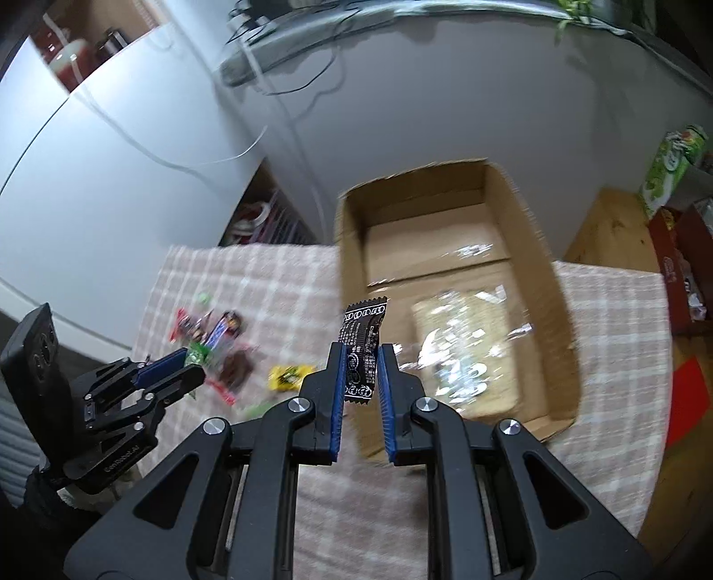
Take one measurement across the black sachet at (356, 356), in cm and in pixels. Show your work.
Physical span ≈ 5.1 cm
Endpoints: (350, 402), (365, 299)
Span in pixels = √((365 − 350)² + (402 − 299)²) = 104 px
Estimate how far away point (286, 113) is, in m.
0.58
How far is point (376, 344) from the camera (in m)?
0.12
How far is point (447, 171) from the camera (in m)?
0.26
